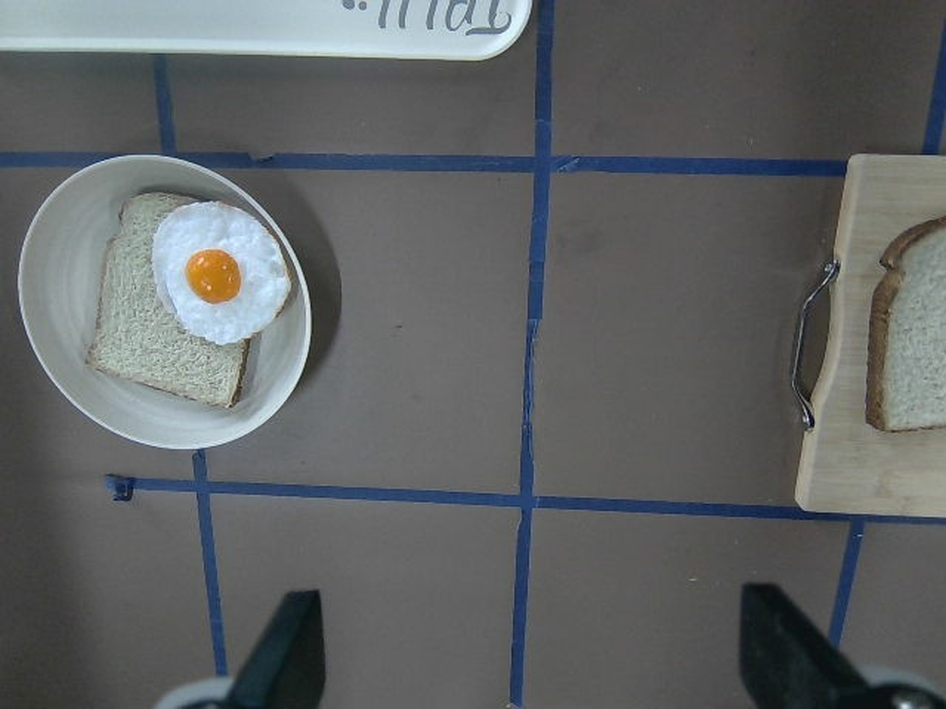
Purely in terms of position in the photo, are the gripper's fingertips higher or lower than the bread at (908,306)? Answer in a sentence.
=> The gripper's fingertips are lower in the photo.
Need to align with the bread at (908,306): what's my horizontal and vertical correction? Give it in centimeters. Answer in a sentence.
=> Go 24.9cm right and 5.8cm up.
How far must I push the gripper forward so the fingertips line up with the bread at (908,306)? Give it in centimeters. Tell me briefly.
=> Roughly 26.4cm.
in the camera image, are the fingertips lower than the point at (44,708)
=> No.
